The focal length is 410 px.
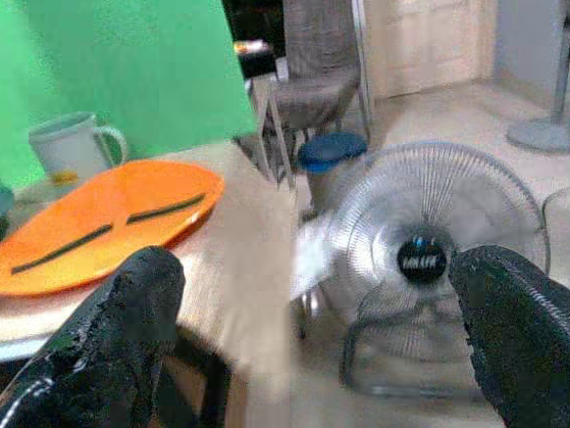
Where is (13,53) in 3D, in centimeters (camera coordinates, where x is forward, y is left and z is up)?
(49.8, 32.4, 19.1)

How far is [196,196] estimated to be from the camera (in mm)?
387

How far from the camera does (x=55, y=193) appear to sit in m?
0.495

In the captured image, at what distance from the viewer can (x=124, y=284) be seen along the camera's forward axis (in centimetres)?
7.6

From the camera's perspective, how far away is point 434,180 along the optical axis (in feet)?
2.714

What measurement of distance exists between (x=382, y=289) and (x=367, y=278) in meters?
0.038

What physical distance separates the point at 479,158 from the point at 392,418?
1.804 feet

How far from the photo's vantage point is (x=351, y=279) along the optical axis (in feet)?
2.765

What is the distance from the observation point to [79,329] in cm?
6.5

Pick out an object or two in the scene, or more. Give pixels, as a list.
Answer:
- chair (314, 56)
- blue bin (332, 150)

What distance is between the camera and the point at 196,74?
50.1 cm

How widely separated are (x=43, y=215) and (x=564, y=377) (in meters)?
0.478

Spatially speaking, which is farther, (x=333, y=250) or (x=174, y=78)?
(x=333, y=250)

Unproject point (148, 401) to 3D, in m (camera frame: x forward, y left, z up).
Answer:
(0.077, 0.026, -0.035)

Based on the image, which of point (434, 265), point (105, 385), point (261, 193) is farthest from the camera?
point (434, 265)

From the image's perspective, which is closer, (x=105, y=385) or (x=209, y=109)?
(x=105, y=385)

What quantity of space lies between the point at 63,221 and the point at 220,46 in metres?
0.259

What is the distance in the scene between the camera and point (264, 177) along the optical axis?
489 millimetres
